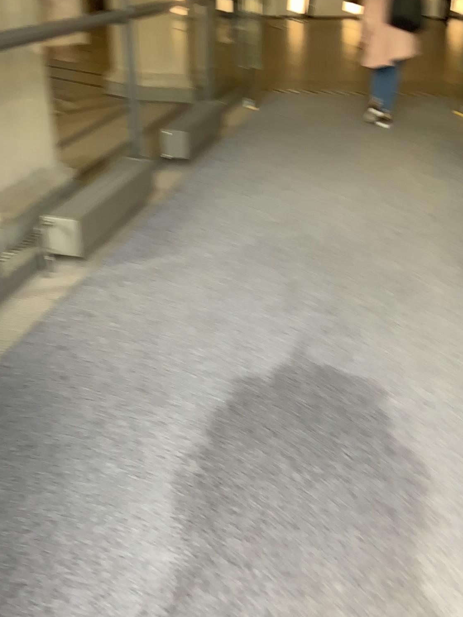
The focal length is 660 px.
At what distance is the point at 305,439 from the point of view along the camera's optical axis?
2283mm

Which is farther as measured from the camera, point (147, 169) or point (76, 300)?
point (147, 169)

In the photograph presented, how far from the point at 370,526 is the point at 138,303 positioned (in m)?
1.66

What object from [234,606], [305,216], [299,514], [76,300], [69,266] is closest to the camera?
[234,606]

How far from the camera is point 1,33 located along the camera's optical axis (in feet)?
9.70

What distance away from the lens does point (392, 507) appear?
1995mm

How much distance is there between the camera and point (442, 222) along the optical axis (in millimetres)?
4183

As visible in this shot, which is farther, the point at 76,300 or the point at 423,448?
the point at 76,300

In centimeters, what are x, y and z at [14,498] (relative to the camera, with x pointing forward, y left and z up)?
(202, 67, -59)

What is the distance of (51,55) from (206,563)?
11.9 feet

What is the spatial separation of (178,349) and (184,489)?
2.75 ft

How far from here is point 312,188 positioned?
15.6 ft

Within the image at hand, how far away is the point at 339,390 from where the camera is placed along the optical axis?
2.54 metres

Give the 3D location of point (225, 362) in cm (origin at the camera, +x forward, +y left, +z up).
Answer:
(272, 3, -22)

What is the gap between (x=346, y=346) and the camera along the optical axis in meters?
2.83

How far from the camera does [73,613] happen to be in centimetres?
167

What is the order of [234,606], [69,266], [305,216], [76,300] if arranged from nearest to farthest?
[234,606], [76,300], [69,266], [305,216]

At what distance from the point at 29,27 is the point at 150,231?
4.36ft

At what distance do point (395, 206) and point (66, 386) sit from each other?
273 centimetres

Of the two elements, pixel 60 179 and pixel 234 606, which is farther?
pixel 60 179

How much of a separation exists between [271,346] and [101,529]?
1.17 metres

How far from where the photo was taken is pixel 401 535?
6.23 ft

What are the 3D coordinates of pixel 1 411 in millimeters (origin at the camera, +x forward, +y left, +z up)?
(2417, 848, -381)
